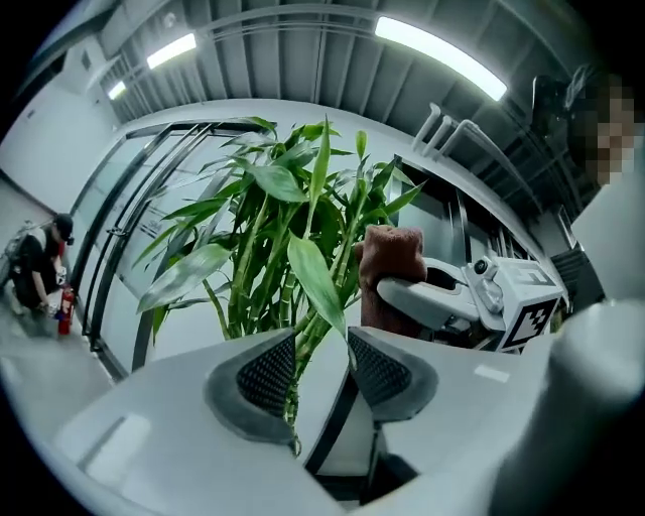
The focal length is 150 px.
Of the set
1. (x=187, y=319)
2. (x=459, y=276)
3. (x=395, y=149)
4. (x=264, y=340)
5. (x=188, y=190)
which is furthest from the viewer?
(x=395, y=149)

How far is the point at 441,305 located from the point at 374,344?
0.078 m

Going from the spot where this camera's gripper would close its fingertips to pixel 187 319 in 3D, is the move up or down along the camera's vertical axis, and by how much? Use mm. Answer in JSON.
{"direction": "down", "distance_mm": 297}

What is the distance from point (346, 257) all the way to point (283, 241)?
0.133 metres

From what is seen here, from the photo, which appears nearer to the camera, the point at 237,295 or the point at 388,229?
the point at 388,229

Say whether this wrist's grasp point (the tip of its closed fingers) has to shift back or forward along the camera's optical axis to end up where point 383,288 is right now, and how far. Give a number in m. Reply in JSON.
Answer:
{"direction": "forward", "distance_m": 0.029}

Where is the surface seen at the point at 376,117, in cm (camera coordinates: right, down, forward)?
(63.7, -162.1, 137.6)

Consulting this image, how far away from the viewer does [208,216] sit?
10.40 inches

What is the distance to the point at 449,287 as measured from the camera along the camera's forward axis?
0.144 m

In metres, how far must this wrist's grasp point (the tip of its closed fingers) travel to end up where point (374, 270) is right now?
0.063

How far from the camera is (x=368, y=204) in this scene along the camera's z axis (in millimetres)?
356

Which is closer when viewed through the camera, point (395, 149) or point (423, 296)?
point (423, 296)

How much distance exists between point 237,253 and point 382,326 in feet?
0.889

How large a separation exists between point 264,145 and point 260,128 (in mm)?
1361

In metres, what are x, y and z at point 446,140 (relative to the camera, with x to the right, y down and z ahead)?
(1.316, -1.207, 1.106)

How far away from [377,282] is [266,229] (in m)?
0.275

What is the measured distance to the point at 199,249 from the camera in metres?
0.180

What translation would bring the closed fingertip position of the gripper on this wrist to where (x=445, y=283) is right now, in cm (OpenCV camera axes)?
(13.7, -1.9, 3.9)

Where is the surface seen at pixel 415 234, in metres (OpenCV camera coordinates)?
(0.081, -0.018, 0.119)

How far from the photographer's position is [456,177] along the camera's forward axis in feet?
4.054

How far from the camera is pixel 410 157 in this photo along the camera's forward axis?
1.202m

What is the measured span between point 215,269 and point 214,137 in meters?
1.776

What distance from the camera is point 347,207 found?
0.354 m

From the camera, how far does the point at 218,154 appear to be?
39.59 inches

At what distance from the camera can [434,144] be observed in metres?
1.094

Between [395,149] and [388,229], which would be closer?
[388,229]

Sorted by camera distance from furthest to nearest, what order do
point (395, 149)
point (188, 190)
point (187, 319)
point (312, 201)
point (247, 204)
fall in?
point (395, 149), point (188, 190), point (187, 319), point (312, 201), point (247, 204)
